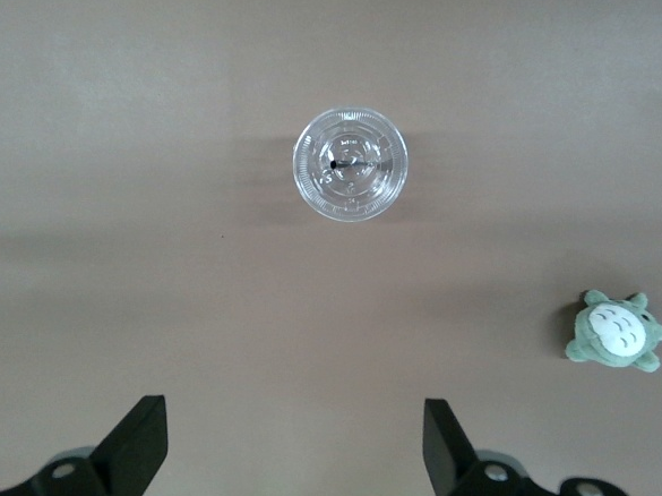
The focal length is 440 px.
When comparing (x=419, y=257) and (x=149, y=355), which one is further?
(x=149, y=355)

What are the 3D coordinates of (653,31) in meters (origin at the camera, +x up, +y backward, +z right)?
(0.235, -0.474, 0.350)

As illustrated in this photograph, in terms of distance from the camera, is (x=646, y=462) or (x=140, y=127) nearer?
(x=140, y=127)

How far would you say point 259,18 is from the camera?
18.79 inches

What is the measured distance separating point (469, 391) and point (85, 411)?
1.737 feet

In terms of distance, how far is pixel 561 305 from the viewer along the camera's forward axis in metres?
0.553

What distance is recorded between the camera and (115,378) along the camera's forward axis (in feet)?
1.932

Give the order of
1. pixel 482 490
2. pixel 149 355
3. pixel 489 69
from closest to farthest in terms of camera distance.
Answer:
pixel 482 490
pixel 489 69
pixel 149 355

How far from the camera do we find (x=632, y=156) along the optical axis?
507 millimetres

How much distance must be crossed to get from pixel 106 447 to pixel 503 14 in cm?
53.1

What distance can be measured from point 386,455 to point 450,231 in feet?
1.082

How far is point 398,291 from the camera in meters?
0.552

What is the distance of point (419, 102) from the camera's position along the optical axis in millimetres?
496

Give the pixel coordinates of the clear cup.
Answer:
(350, 165)

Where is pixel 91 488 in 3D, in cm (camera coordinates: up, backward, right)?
(-5.6, -10.1, -5.6)

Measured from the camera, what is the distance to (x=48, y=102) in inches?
19.78

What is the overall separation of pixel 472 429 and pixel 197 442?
384 mm

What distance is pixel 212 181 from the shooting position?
52.2cm
